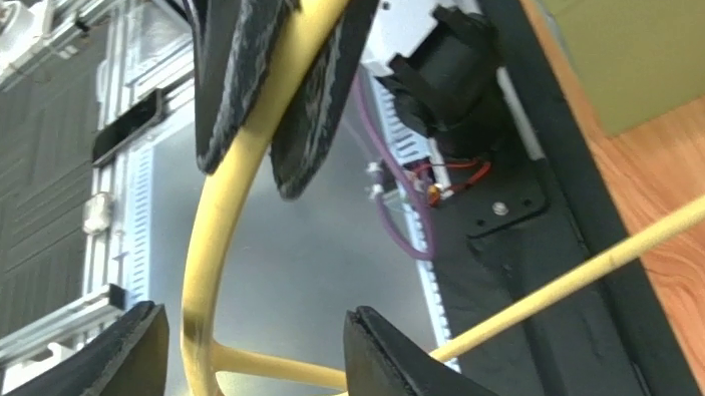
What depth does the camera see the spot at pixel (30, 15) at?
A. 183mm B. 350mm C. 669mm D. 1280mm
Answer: D.
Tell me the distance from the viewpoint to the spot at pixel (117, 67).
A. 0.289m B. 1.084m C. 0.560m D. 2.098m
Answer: B.
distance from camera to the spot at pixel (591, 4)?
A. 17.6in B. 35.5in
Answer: A.
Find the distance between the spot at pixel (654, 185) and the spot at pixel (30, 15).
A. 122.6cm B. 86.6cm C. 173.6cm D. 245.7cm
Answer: A.
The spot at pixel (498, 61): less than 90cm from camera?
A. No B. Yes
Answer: B.
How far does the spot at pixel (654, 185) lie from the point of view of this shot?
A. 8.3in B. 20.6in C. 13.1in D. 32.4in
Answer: B.
